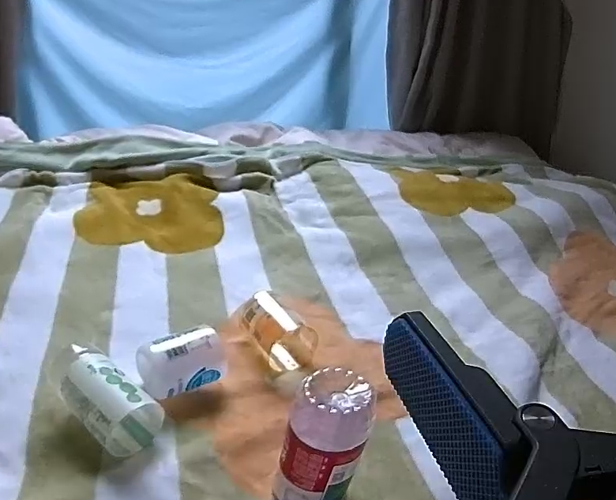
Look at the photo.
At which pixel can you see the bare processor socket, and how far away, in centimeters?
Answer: not in the image
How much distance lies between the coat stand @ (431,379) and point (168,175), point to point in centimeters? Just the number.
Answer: no coat stand visible
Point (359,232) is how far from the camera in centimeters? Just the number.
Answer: 83.4
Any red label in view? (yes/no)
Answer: yes
